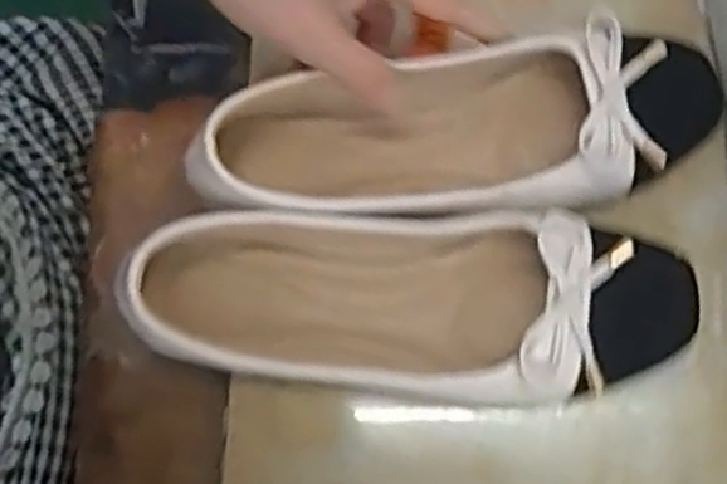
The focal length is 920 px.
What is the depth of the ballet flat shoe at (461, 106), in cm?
42.6
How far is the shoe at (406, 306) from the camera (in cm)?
39.5
